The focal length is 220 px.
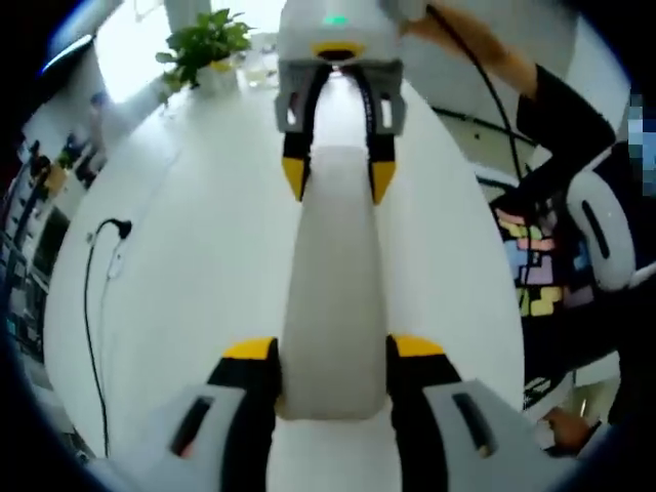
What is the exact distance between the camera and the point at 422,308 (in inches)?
7.36

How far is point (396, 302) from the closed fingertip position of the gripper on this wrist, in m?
0.090

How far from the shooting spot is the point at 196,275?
0.684 feet

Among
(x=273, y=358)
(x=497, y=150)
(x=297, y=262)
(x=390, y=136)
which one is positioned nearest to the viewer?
(x=273, y=358)

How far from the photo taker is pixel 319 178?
182 mm

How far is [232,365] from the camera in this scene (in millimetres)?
72

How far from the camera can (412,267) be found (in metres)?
0.209

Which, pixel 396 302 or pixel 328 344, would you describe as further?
pixel 396 302

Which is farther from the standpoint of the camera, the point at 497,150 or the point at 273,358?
the point at 497,150

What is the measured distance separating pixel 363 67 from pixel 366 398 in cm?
20.4

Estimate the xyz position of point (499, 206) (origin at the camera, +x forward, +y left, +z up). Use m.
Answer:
(0.293, -0.292, 0.065)

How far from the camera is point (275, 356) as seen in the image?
94 mm

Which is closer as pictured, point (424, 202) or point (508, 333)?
point (508, 333)

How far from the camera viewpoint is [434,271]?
20.6 centimetres

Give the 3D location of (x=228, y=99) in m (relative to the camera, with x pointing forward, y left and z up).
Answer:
(0.492, 0.329, 0.441)

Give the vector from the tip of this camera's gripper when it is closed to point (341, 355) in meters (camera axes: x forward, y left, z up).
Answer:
(-0.031, -0.006, -0.004)

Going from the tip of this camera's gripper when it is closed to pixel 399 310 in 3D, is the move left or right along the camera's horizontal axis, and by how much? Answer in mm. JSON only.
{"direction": "right", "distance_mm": 63}

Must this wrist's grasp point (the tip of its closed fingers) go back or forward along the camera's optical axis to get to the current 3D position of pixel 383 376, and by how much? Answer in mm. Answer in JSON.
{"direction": "back", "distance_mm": 37}

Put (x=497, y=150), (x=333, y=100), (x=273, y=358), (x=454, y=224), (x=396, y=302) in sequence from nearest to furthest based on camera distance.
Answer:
(x=273, y=358)
(x=396, y=302)
(x=454, y=224)
(x=333, y=100)
(x=497, y=150)

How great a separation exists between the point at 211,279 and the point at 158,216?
0.586 feet

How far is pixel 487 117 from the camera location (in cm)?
169.5

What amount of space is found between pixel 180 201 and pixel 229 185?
0.298 feet

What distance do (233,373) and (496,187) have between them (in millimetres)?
575

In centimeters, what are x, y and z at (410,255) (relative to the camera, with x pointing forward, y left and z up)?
(21.6, -8.0, -1.3)

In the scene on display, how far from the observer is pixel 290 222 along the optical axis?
240mm

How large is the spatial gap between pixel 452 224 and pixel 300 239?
0.635ft
